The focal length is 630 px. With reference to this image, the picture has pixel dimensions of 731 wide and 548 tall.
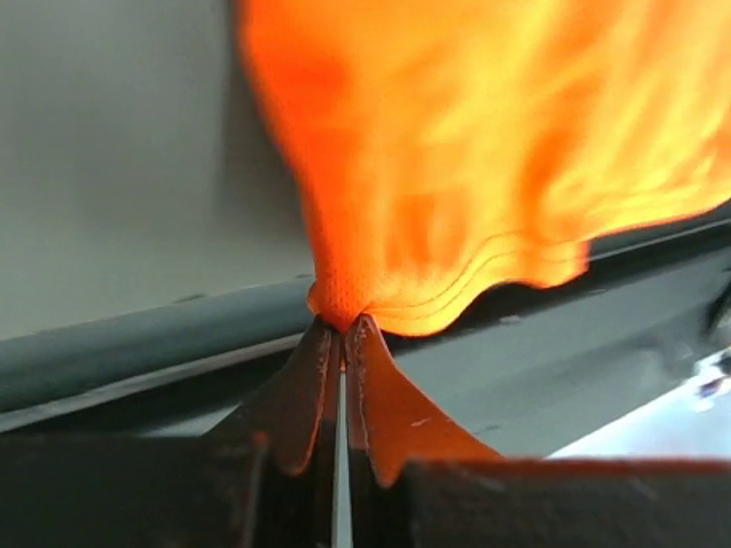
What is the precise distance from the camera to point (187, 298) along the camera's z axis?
14.3cm

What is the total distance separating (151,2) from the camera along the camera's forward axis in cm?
9.9

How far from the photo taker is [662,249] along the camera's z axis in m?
0.30

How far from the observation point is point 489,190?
16.3 cm

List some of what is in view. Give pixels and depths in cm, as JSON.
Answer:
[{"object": "orange t-shirt", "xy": [524, 71], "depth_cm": 14.9}]

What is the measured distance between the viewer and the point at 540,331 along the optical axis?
25.9 cm

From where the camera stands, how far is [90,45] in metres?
0.10

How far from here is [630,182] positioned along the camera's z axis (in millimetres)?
201

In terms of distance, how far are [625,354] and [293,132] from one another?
264mm

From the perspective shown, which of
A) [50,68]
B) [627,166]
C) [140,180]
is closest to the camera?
[50,68]

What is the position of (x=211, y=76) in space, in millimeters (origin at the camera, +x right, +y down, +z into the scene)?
(-28, -36, 113)

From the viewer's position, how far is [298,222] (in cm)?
14.8

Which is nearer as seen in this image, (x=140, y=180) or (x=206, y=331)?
(x=140, y=180)

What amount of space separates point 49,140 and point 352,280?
0.07 meters

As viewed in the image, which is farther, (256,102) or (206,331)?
(206,331)

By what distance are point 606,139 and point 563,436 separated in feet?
0.72

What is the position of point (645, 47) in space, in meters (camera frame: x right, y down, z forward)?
(0.075, -0.061, 0.168)

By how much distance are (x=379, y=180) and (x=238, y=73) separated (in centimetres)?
3.9
